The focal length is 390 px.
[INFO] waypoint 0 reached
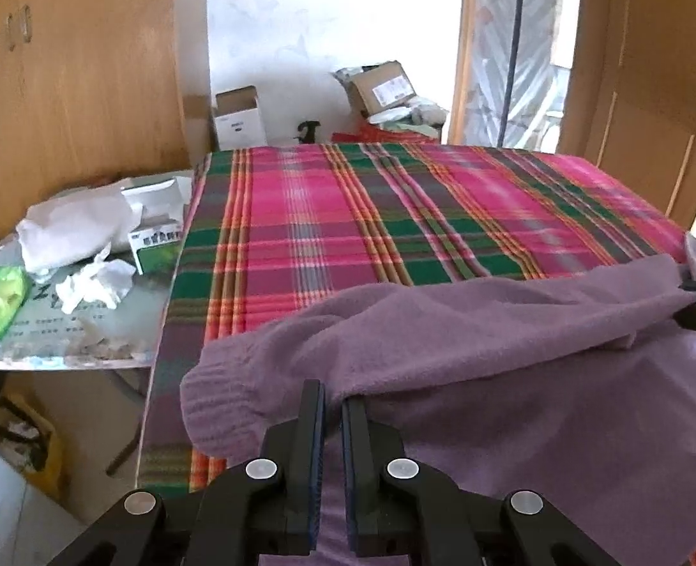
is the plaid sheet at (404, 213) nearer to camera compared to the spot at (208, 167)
Yep.

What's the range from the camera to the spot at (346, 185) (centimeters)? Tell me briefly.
The spot at (346, 185) sits about 50.2 cm away.

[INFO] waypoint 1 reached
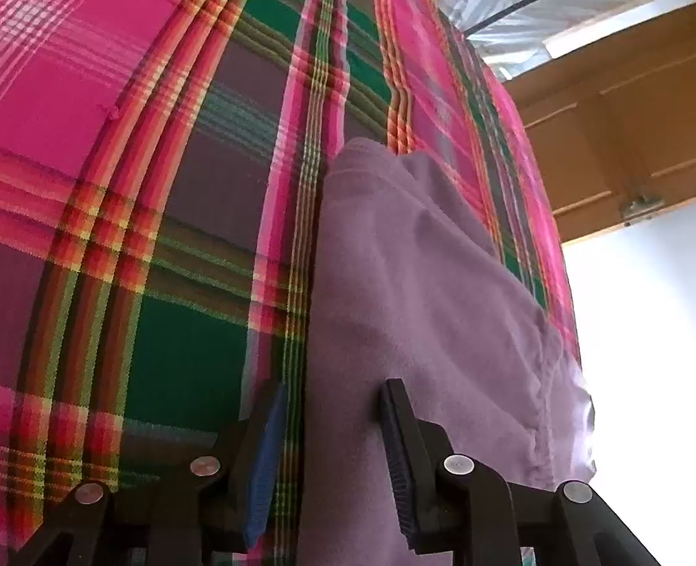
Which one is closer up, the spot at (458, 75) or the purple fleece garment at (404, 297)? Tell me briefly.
Looks like the purple fleece garment at (404, 297).

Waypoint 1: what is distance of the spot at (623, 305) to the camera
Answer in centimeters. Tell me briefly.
Estimated at 133.5 cm.

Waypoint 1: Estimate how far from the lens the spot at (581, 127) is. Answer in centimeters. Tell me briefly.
I'd say 142.3 cm.

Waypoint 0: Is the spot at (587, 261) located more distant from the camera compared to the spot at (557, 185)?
Nope.

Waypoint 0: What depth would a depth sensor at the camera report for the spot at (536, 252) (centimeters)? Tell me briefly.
It's about 39.0 cm away.

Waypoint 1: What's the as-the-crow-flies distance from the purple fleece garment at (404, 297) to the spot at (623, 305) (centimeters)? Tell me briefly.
About 162.8 cm, straight-line.

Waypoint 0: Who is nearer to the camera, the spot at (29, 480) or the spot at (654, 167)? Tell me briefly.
That would be the spot at (29, 480).

